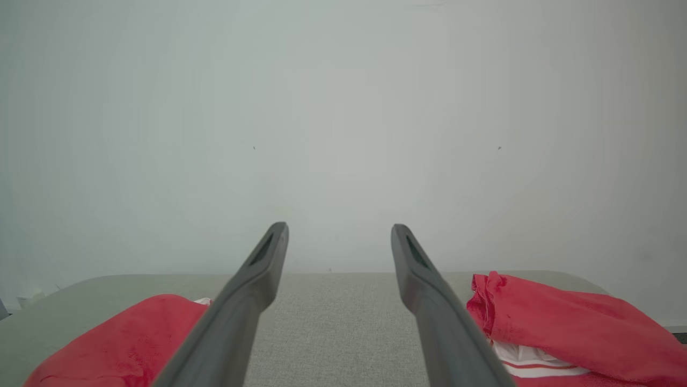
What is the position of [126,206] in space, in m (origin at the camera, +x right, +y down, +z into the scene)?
(-0.640, -0.021, 0.774)

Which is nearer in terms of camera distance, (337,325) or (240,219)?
(337,325)

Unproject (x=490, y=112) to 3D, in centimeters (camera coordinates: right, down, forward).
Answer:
(31.7, -21.5, 55.6)

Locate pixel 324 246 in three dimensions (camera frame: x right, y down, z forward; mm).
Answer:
(-46, 87, 698)

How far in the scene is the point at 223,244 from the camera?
2.455ft

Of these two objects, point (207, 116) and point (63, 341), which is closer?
point (63, 341)

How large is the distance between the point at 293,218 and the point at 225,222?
201 mm

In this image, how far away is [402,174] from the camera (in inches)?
24.39

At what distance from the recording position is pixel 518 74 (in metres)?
0.529

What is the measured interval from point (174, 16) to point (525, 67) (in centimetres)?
79.4

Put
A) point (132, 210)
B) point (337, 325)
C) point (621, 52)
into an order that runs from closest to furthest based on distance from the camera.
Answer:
point (337, 325) < point (621, 52) < point (132, 210)

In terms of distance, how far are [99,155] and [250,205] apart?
481mm

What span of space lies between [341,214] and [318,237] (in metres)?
0.092

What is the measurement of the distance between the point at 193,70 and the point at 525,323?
814 mm

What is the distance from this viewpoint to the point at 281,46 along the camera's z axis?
0.593 metres

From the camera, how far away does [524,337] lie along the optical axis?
0.260m

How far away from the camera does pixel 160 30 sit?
2.038ft

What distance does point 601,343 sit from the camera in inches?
9.96

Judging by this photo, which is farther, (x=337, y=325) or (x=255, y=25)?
(x=255, y=25)

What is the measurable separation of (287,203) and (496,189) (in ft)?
1.637

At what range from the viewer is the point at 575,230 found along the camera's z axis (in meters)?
0.582

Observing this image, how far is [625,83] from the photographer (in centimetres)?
49.1

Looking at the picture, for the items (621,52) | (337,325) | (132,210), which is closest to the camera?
(337,325)
